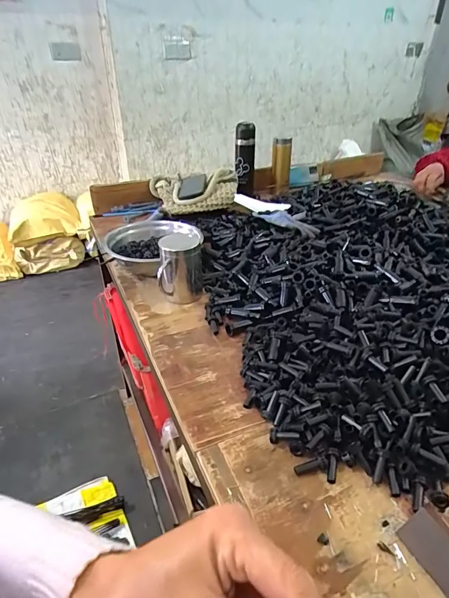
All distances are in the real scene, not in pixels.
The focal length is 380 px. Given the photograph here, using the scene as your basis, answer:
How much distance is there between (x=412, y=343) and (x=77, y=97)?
251.6 centimetres

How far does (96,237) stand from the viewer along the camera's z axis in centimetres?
104.1

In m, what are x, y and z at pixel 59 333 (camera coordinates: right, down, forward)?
(-0.797, 0.168, 1.840)

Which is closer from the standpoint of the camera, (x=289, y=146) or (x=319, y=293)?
(x=319, y=293)

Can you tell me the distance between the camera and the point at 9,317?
1.923m

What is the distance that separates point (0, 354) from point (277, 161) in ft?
4.744

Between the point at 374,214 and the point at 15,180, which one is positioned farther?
the point at 15,180

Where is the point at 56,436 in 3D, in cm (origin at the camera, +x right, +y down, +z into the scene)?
(-58.8, 48.3, 133.3)

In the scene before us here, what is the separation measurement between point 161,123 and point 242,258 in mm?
1971

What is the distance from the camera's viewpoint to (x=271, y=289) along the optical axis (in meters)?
0.729

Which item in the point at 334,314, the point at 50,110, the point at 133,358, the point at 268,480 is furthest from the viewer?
the point at 50,110

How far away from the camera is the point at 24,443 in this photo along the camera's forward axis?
1.309m

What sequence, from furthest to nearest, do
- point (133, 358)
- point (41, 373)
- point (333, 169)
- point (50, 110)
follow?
point (50, 110) > point (41, 373) > point (333, 169) > point (133, 358)

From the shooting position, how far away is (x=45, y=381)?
156.7 centimetres

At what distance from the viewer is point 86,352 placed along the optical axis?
167.8cm

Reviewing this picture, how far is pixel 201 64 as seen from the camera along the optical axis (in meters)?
2.387

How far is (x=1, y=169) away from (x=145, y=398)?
1957 mm

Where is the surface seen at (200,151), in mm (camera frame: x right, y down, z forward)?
(-176, -1064, 2736)

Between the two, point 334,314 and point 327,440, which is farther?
point 334,314

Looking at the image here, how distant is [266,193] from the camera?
1.318 m

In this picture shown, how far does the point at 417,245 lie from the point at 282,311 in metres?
0.407

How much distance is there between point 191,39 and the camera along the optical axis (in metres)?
2.279

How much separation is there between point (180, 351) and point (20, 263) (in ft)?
6.214
